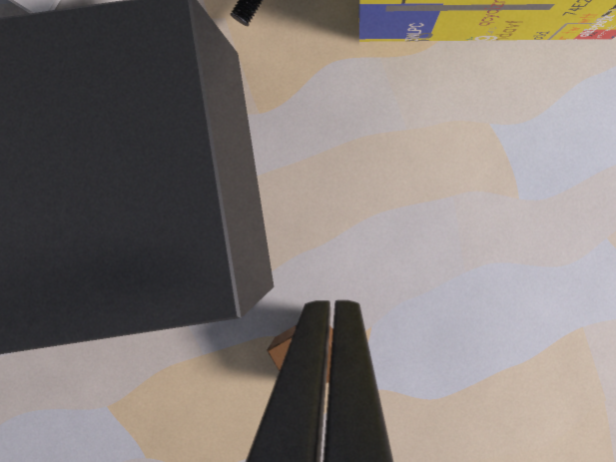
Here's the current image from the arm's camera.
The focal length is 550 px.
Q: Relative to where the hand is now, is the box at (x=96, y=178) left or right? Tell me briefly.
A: Looks like left.
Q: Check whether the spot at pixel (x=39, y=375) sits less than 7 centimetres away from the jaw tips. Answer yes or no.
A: No.
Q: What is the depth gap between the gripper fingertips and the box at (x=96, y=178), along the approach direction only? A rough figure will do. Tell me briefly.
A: Something like 4 centimetres.
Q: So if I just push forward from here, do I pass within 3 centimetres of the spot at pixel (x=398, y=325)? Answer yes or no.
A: No.
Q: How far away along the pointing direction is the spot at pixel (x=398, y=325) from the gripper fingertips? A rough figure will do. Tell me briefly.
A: 6 centimetres or so.
